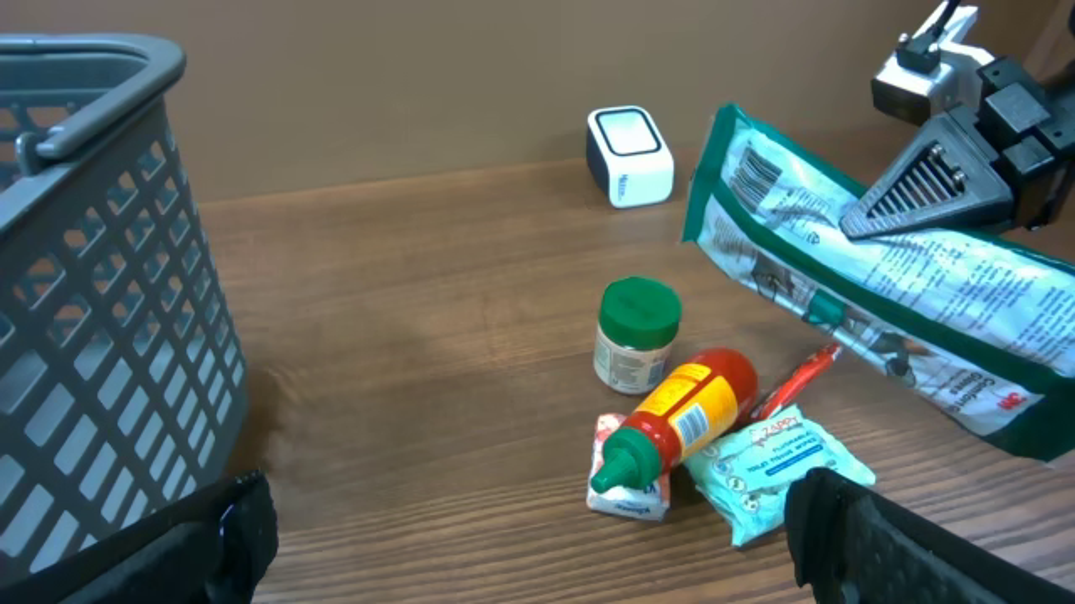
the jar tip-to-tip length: 0.10 m
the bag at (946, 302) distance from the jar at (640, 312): 0.20 m
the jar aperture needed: 0.06 m
